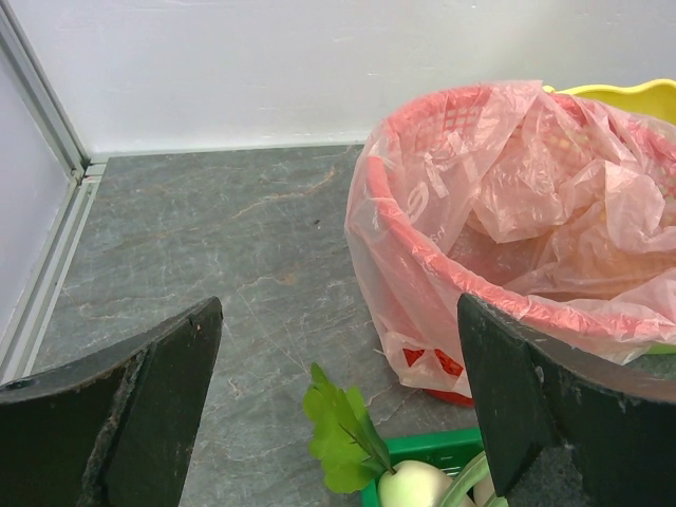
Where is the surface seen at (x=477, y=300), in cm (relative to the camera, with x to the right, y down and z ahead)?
(4.3, 1.5, 13.5)

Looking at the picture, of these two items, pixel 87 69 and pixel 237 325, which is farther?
pixel 87 69

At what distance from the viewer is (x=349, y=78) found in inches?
24.67

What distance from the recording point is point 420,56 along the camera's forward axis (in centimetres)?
61.8

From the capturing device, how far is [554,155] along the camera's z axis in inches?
13.95

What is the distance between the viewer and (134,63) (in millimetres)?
565

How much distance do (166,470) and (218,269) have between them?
40.7 centimetres

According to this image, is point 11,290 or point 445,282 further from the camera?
point 11,290

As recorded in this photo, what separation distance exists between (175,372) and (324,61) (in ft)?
1.917

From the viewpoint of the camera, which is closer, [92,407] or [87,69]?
[92,407]

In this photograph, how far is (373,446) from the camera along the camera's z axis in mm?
295

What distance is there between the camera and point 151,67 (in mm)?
572

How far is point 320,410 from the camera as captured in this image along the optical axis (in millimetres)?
262

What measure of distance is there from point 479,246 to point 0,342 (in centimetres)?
50.7

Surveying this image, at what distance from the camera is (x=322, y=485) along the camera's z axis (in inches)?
13.83

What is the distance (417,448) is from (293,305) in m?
0.211

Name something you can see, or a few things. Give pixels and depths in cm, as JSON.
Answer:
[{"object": "red bin", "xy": [444, 264], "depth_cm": 22.9}]

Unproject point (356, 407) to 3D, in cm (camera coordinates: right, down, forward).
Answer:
(0.9, 11.1, 30.1)
